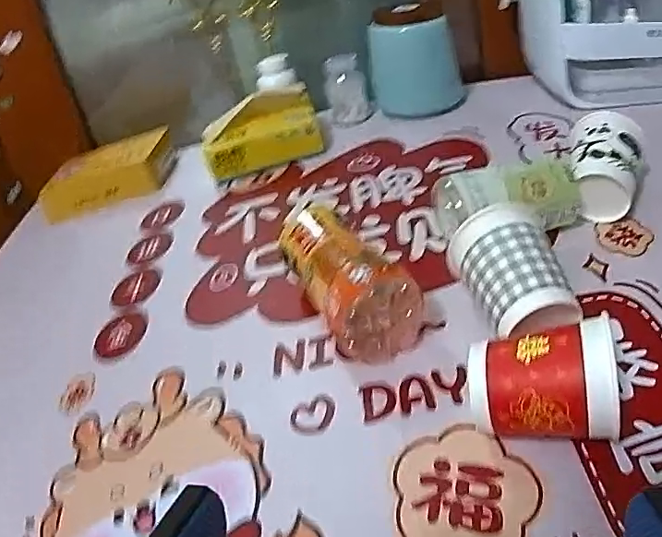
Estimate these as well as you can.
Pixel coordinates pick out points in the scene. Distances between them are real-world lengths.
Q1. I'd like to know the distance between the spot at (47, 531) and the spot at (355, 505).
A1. approximately 22.1 centimeters

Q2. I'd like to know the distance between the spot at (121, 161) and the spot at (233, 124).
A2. approximately 17.0 centimeters

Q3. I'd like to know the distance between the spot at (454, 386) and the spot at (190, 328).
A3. approximately 22.7 centimeters

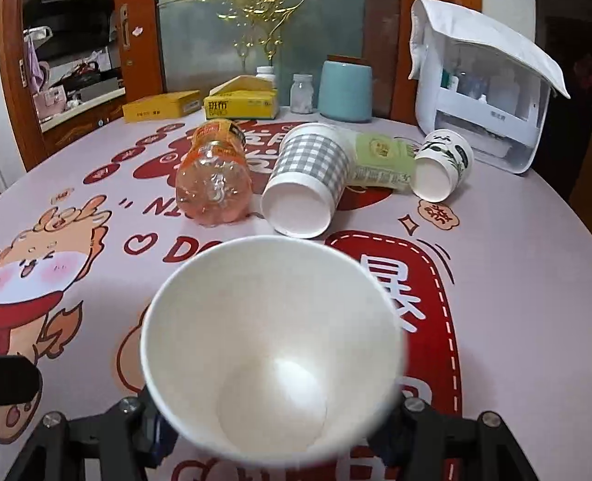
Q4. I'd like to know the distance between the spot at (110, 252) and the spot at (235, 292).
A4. approximately 16.6 centimeters

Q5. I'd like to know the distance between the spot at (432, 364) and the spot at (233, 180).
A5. approximately 18.7 centimeters

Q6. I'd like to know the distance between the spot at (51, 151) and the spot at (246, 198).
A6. approximately 142.4 centimeters

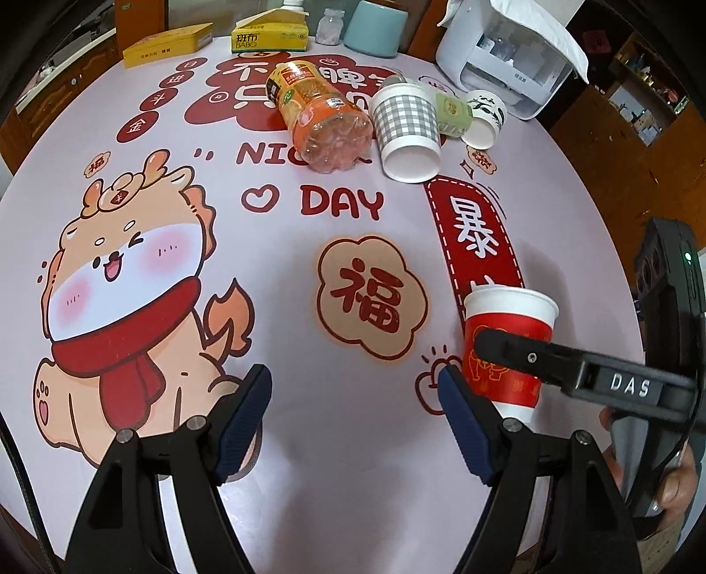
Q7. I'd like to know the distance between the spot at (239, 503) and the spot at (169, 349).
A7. approximately 10.3 centimeters

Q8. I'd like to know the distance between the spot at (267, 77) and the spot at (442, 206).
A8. approximately 29.8 centimeters

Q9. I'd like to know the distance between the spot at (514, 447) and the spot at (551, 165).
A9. approximately 58.9 centimeters

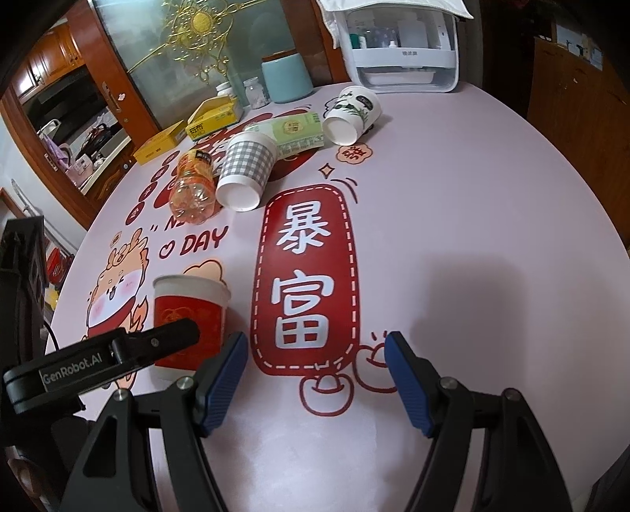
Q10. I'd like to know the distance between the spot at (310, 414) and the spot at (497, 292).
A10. approximately 18.0 centimeters

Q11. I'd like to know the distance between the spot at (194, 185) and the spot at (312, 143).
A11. approximately 16.6 centimeters

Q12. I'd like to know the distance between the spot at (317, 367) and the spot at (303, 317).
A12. approximately 4.3 centimeters

